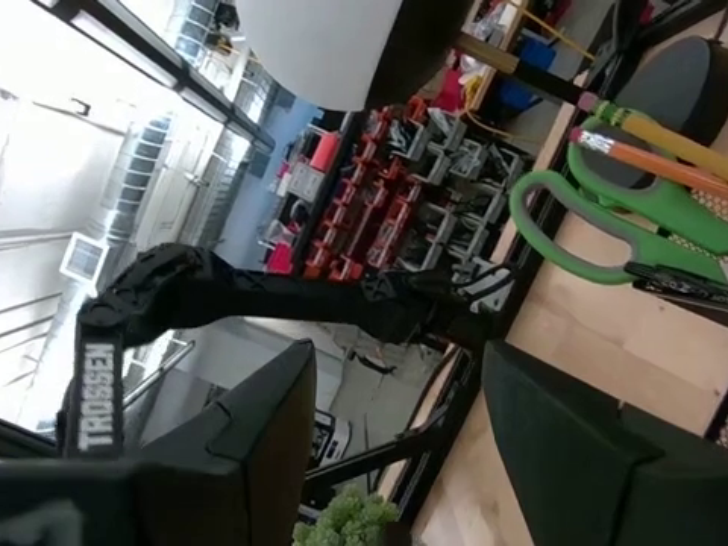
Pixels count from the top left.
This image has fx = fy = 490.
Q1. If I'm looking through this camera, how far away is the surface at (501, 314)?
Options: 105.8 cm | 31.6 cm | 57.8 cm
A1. 57.8 cm

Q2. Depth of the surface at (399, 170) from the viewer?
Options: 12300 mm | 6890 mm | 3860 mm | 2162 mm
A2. 2162 mm

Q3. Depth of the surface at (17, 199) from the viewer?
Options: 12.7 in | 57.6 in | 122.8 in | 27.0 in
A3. 122.8 in

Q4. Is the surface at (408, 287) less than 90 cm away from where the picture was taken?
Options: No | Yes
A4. Yes

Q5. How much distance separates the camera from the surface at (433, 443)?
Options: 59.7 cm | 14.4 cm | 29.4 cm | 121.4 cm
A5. 59.7 cm

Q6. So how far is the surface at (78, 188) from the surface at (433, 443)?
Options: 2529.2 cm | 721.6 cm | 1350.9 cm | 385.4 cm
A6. 385.4 cm

